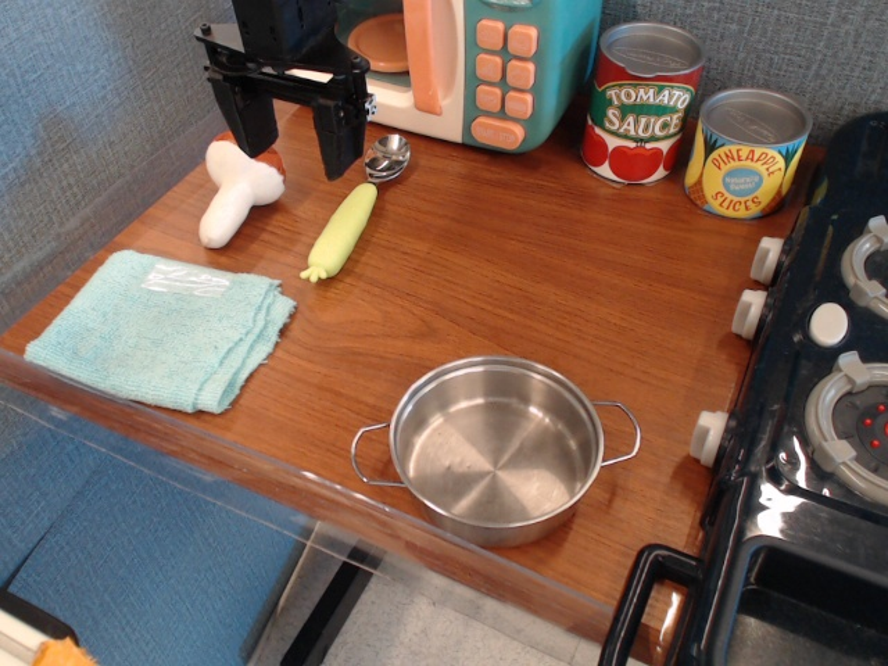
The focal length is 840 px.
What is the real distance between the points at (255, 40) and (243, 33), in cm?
0.7
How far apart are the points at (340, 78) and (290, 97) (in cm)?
3.3
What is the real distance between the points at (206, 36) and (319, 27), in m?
0.06
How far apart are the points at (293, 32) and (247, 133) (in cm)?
7.5
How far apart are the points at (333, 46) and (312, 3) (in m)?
0.02
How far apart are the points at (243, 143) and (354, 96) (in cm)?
8.4
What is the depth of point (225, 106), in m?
0.45
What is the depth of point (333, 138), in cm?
42.5
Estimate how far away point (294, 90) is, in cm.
42.9
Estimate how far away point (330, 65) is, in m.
0.40
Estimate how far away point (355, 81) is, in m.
0.41
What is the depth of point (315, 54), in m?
0.41
